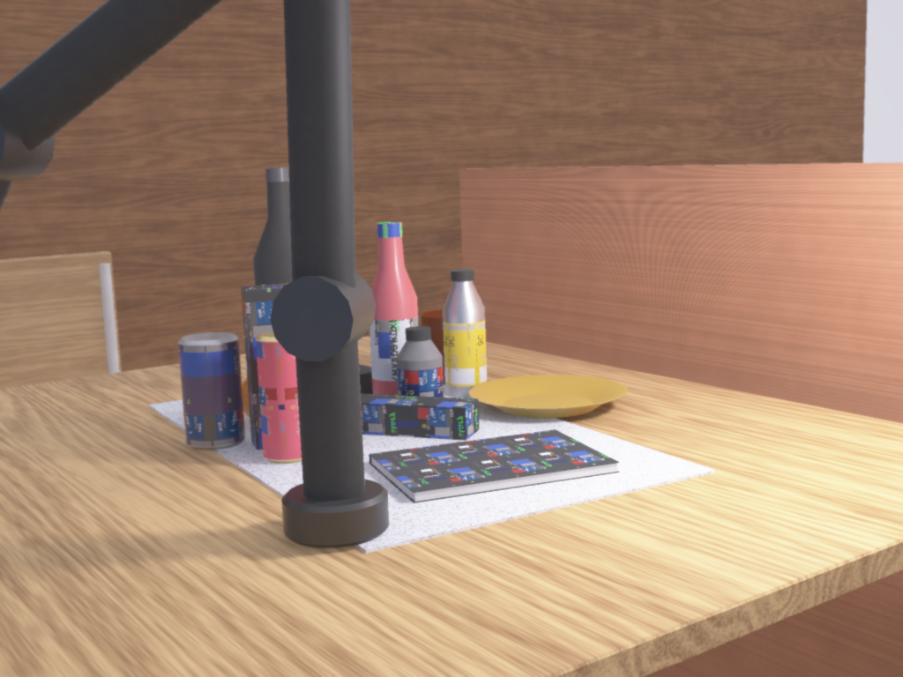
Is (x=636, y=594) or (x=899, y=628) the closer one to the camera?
(x=636, y=594)

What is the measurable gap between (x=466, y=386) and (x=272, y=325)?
0.57 m

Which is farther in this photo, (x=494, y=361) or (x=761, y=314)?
(x=494, y=361)

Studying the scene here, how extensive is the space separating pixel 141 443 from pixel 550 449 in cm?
47.6

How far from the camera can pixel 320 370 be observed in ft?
2.93

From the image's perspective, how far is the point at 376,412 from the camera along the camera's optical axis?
125.1cm

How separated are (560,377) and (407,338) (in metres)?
0.25

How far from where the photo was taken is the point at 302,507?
90.1 cm

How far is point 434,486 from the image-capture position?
1.02 metres

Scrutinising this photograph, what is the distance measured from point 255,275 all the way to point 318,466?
0.58m

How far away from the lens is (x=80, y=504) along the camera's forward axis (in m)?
1.05

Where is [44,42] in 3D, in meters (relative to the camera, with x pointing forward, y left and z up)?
(3.441, 1.264, 0.919)

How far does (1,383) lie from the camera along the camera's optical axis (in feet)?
8.89

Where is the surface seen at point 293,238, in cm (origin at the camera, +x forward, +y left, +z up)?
(88.7, 12.7, 8.0)

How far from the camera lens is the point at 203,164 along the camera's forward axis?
378.2cm

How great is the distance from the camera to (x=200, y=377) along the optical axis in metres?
1.20

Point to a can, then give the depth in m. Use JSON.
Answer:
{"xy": [212, 390], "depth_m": 1.205}
